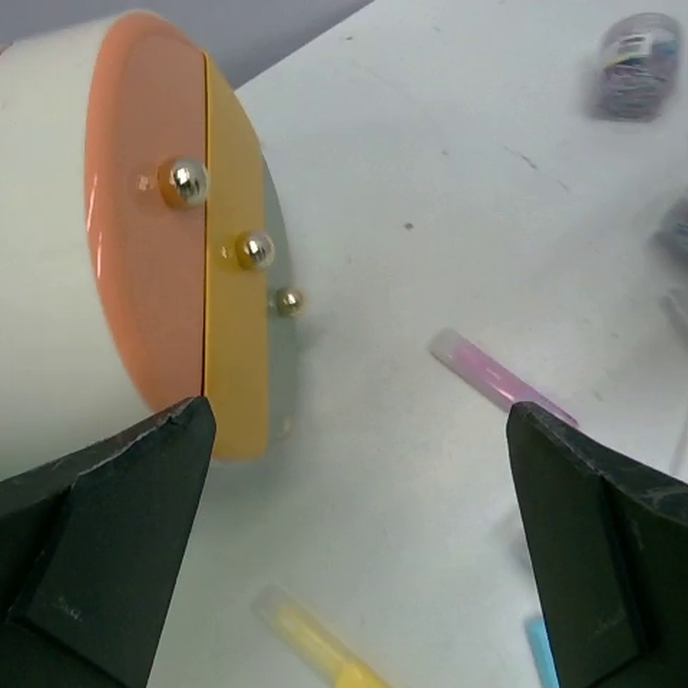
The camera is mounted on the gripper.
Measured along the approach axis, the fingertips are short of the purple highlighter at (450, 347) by 0.185 m.
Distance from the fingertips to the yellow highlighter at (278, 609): 0.290 m.
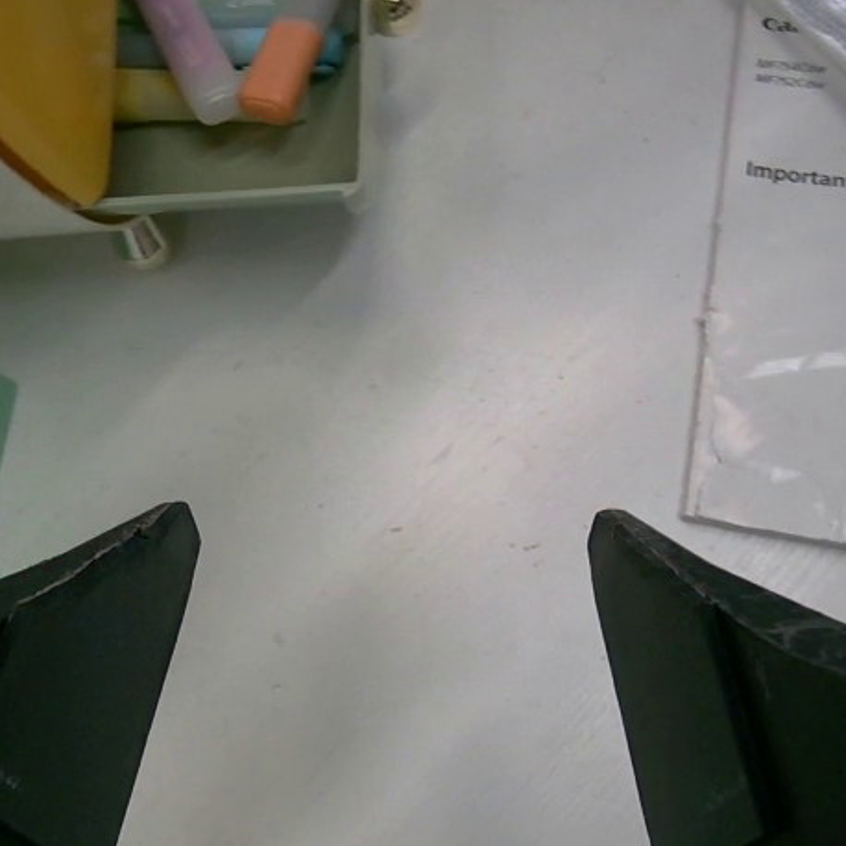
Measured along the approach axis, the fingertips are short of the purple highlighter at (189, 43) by 0.236 m.
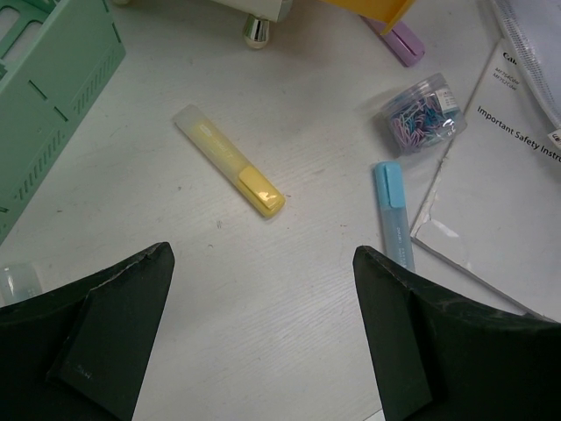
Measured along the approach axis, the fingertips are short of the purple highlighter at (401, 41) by 0.269 m.
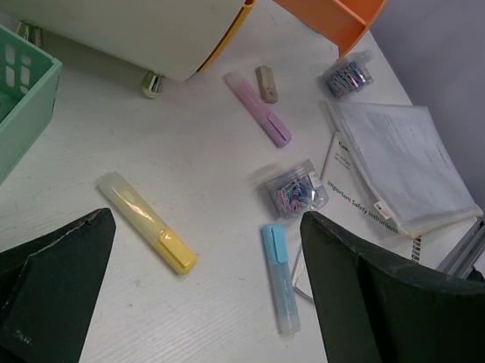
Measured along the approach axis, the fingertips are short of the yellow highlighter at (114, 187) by 0.113 m.
